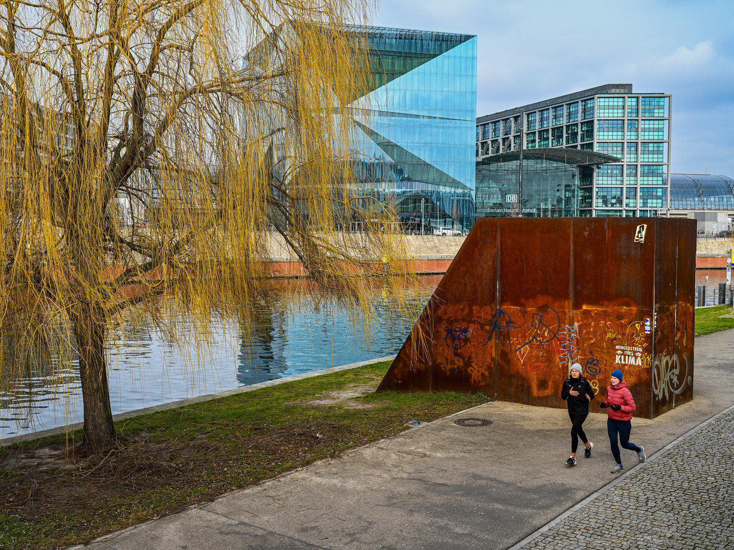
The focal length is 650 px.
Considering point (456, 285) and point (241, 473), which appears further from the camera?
point (456, 285)

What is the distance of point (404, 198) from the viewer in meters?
13.3

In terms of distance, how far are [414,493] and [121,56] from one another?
5.83 meters

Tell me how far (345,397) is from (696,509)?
7.38m

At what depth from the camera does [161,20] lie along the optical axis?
744cm

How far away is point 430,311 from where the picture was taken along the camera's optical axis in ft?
40.9

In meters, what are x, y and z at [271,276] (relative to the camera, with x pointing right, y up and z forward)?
(-1.16, -0.02, 7.99)

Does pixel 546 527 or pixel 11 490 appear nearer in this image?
pixel 546 527

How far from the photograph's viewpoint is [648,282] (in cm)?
1055

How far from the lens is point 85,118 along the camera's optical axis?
707 centimetres

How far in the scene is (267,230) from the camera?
8071 mm

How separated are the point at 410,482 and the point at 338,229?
329cm

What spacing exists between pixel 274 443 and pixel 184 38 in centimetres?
547

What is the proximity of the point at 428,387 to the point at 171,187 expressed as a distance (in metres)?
7.24

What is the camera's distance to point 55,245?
646 cm

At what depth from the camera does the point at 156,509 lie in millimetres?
6739

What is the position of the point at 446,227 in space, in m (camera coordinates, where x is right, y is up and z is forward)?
(9.18, 5.48, 75.50)

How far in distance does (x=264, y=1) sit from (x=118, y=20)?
1.77 m

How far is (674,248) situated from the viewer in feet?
36.4

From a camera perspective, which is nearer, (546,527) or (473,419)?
(546,527)

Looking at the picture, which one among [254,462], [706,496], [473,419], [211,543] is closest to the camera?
[211,543]

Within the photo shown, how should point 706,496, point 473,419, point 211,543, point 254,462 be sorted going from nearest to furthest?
point 211,543, point 706,496, point 254,462, point 473,419

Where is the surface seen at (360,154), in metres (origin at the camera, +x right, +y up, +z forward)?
(-0.09, 1.60, 8.69)
